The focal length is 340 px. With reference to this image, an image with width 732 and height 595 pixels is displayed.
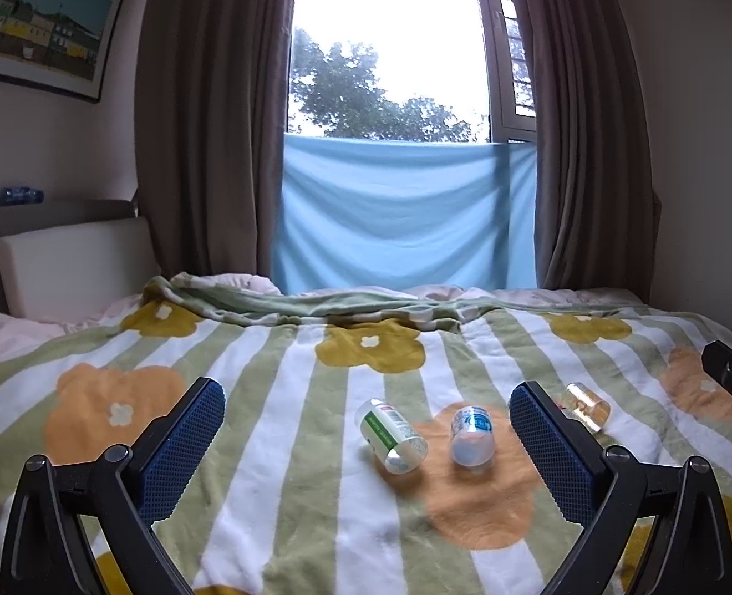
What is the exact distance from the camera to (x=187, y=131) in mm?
993

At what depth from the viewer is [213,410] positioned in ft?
0.329

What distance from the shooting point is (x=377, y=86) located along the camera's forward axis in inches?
47.30

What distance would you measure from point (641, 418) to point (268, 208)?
121.2 cm

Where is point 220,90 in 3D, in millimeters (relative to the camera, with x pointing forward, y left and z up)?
(935, 496, 697)

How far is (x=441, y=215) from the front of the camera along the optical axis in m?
1.295

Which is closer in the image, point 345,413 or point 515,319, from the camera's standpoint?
point 345,413

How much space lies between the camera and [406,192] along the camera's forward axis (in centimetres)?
126.9

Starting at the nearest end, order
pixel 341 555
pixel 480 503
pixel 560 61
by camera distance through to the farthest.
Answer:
1. pixel 341 555
2. pixel 480 503
3. pixel 560 61

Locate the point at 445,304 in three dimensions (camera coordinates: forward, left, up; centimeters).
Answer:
(92.6, -21.6, -1.8)

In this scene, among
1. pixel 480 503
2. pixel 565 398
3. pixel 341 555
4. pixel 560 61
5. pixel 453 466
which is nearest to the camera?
pixel 341 555

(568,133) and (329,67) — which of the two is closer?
(568,133)

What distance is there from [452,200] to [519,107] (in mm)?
539

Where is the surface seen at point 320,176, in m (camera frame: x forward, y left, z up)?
(1.244, 0.175, 0.459)

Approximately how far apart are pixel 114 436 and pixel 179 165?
997mm

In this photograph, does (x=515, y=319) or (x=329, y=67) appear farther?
(x=329, y=67)

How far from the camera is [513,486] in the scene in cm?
35.3

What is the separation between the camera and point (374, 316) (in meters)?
0.859

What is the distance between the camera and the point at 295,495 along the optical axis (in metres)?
0.358

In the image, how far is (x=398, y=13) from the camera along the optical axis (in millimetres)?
1103

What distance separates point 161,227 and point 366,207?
2.554 feet

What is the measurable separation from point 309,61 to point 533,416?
1.498 metres

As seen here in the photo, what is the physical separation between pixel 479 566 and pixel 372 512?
5.39 inches
